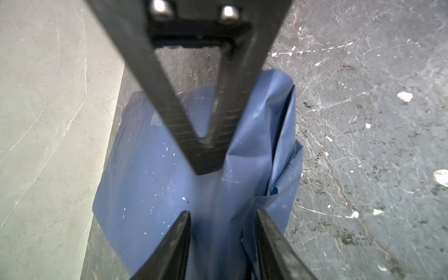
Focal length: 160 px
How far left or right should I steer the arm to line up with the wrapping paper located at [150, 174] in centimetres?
left 6.2
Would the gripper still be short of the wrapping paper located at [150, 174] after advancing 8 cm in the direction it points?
no
